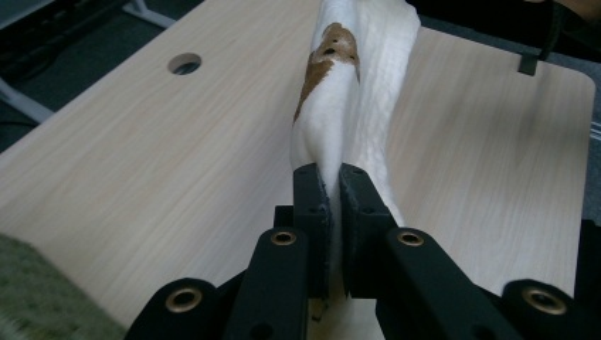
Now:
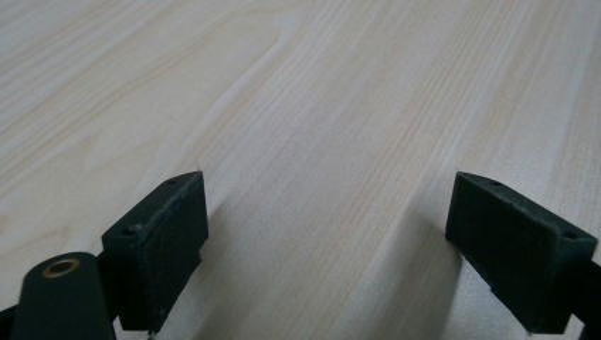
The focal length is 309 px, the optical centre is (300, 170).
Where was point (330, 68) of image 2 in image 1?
hidden
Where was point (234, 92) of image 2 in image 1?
hidden
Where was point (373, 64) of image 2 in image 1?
hidden
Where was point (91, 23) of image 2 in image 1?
[245, 194]
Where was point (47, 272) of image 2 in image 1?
on the gripper
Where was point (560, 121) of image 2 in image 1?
[453, 233]
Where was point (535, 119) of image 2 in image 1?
[443, 233]
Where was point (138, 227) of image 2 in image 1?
on the gripper
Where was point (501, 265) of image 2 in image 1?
on the gripper
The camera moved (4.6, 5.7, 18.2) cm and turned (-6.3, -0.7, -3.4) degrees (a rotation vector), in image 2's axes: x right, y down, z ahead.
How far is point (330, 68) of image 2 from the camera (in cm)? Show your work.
Same point in image 1: hidden, so can't triangulate
Estimated depth ≈ 13.5 cm
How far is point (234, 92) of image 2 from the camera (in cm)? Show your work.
Same point in image 1: hidden, so can't triangulate
Estimated depth ≈ 12.9 cm
